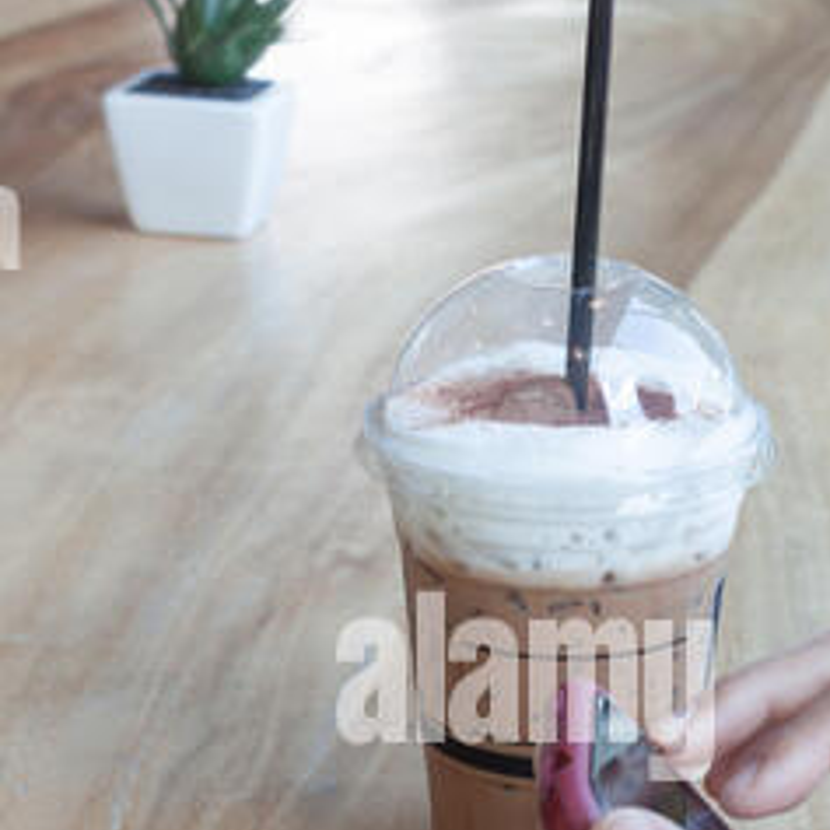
Input: I'm wondering whether the clear dome lid near x=555, y=450 is less wide than 23 centimetres.
A: No
B: Yes
Output: B: Yes
Input: I'm wondering whether the white ceramic pot is less wide than 20 centimetres.
A: No
B: Yes
Output: B: Yes
